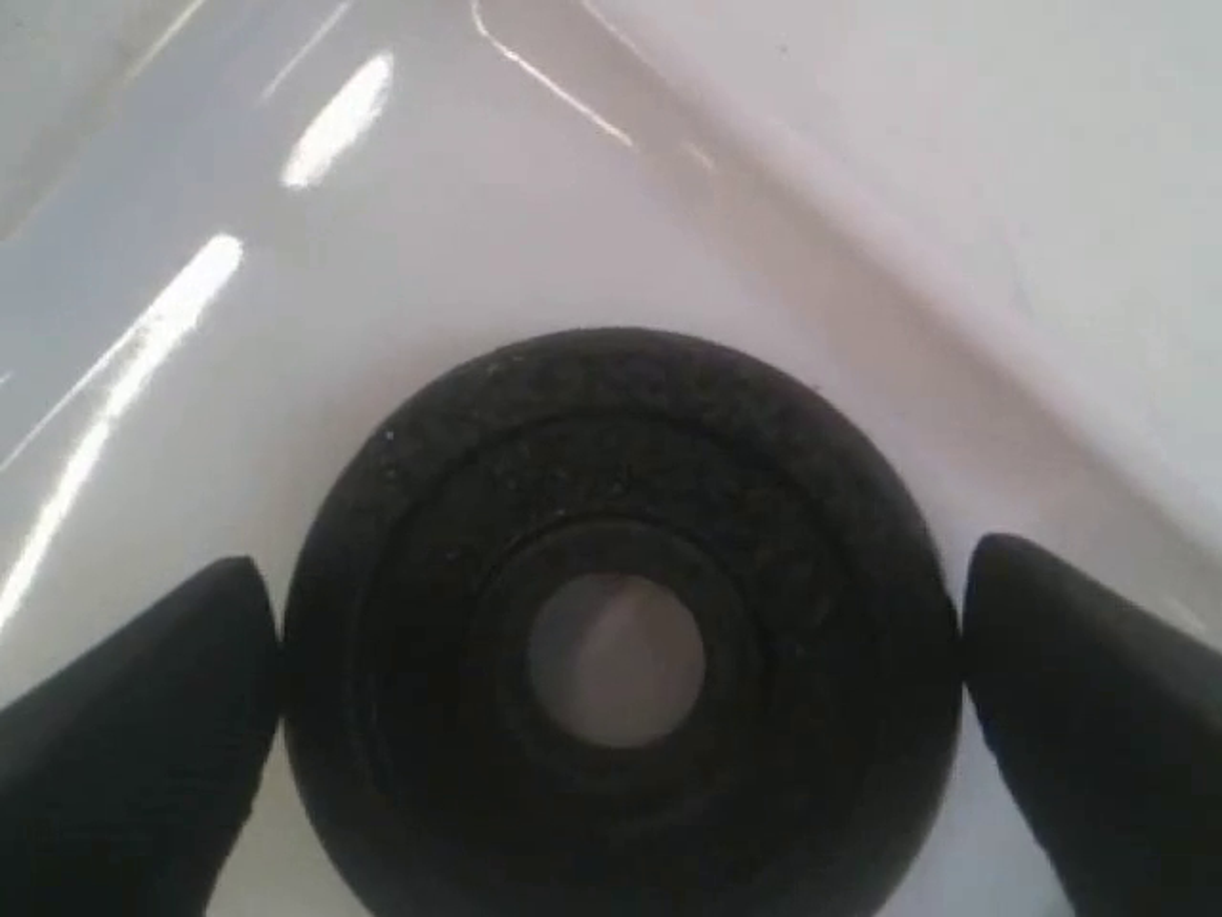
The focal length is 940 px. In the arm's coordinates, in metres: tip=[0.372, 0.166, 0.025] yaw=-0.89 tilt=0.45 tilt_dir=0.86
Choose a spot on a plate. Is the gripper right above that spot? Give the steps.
Plate: at (802, 614)
Where the gripper would land: (609, 651)
Error right in the picture ≈ 0.026 m
Error up in the picture ≈ 0.008 m
Picture right, in the arm's axes = (cos(yaw), sin(yaw)) = (cos(-0.89), sin(-0.89)) = (0.629, -0.777)
Picture up, in the arm's axes = (-sin(yaw), cos(yaw)) = (0.777, 0.629)
Move = error right × picture right + error up × picture up = 0.026 × (0.629, -0.777) + 0.008 × (0.777, 0.629) = (0.023, -0.015) m
New position = tip + move = (0.372, 0.166) + (0.023, -0.015) = (0.395, 0.151) m
Distance to move = √(0.023² + (-0.015)²) = 0.027 m
Lined up (within 0.02 m)? 0.027 ≥ 0.02, so no
